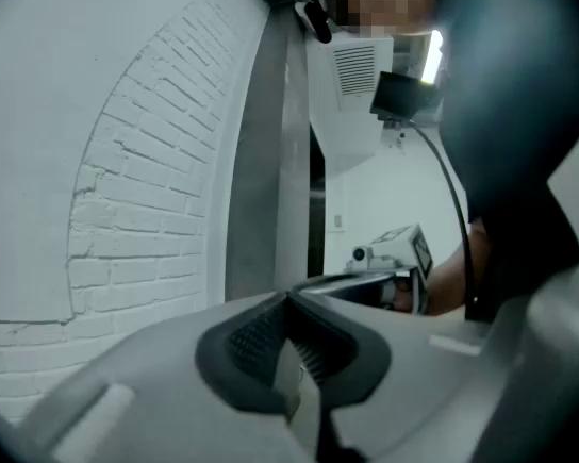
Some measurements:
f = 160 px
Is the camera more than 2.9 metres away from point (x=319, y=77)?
no

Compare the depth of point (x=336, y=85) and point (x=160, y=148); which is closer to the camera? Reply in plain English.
The closer one is point (x=160, y=148).

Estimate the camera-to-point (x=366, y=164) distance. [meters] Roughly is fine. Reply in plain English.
Around 3.4 metres.

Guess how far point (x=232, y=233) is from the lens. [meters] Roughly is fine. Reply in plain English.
Its depth is about 0.6 metres.

